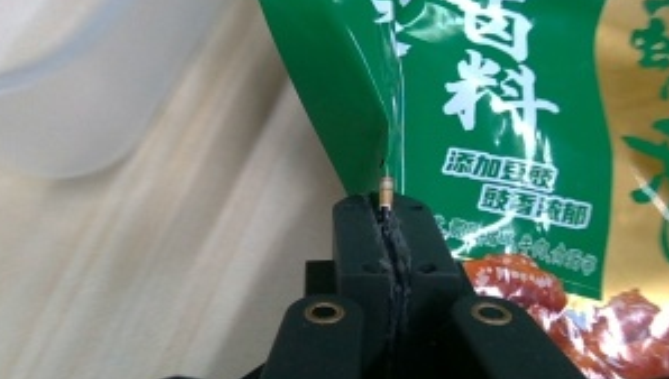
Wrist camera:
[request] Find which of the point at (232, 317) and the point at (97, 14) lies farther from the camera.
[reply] The point at (97, 14).
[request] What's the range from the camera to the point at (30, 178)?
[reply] About 131 millimeters.
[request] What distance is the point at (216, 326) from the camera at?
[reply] About 118 millimeters.
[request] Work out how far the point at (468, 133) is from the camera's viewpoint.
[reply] About 115 millimeters.
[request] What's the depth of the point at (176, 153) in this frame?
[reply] About 137 millimeters.
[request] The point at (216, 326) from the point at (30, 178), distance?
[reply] About 65 millimeters.
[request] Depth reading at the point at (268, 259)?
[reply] About 127 millimeters.
